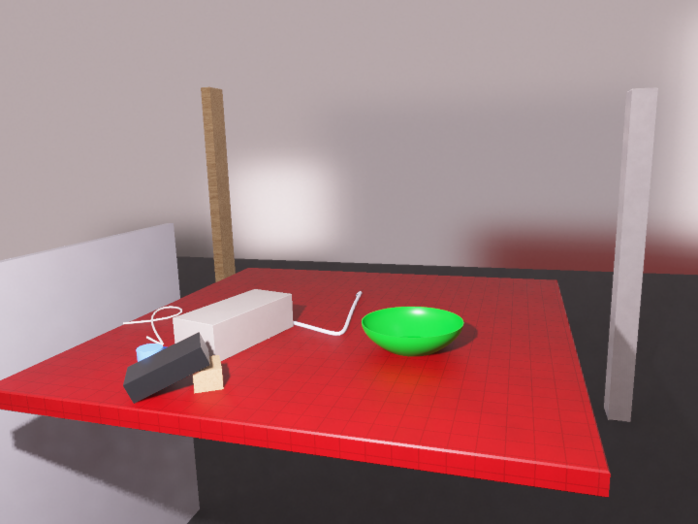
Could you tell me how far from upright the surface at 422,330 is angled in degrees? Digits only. 52
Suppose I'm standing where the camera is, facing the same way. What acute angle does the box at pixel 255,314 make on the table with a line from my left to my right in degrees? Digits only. 60
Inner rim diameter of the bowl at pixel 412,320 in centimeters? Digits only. 16.3
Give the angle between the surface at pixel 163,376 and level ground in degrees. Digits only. 90
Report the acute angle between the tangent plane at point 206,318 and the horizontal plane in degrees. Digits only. 1
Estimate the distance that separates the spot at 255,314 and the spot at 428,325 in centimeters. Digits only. 30.0
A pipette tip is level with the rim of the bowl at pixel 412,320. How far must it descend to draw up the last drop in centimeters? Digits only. 4.2
